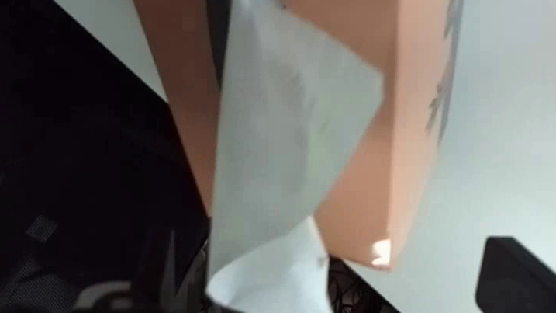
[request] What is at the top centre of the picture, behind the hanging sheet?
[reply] It looks like an orange cardboard box.
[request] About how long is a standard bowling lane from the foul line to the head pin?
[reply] It is about 18 metres, or 60 feet, long.
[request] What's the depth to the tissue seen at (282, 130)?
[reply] 173 millimetres
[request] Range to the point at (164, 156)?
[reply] 608 millimetres
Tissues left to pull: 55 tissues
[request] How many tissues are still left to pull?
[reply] There are 55 tissues left to pull.
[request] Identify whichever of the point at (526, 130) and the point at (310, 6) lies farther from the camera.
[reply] the point at (526, 130)
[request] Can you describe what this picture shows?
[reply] A close-up from a gripper's camera shows a thin white sheet, like a tissue, hanging in front of an orange box on a pale surface, with a dark area to the left.
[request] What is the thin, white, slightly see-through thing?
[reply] It looks like a tissue or a thin piece of cloth.
